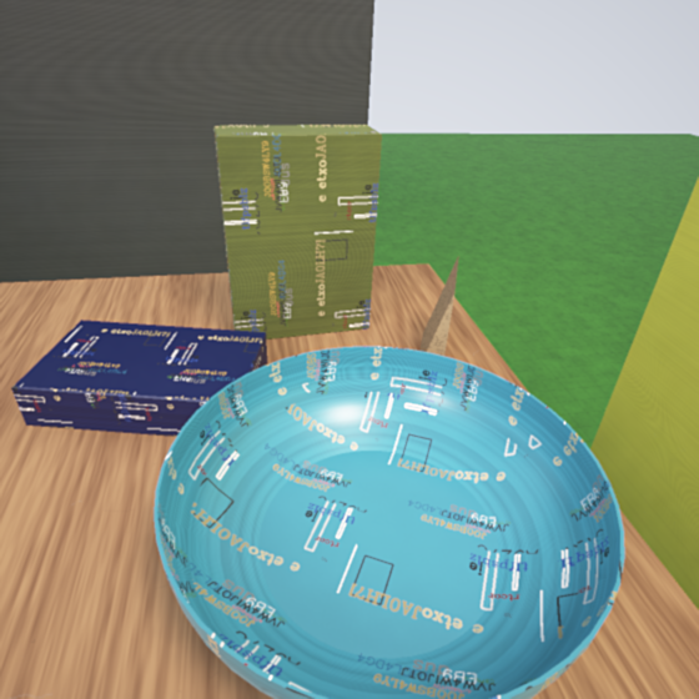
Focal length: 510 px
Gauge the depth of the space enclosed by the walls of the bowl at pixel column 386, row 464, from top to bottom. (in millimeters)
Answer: ~44 millimeters
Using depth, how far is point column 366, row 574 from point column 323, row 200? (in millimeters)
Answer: ~221 millimeters
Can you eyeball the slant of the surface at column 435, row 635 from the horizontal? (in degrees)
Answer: ~0°
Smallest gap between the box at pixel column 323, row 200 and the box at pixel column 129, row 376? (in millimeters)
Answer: ~26 millimeters
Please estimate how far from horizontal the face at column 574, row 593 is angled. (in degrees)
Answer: ~49°
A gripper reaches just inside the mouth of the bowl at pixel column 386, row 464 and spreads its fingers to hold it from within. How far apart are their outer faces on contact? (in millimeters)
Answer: ~177 millimeters
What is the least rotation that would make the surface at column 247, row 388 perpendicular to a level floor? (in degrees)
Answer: ~6°
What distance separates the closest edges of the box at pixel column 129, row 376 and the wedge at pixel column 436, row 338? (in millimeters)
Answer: ~98 millimeters
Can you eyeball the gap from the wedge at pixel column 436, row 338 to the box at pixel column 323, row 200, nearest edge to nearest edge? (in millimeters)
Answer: ~40 millimeters
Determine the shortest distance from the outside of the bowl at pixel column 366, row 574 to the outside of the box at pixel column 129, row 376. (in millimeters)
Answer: ~7 millimeters
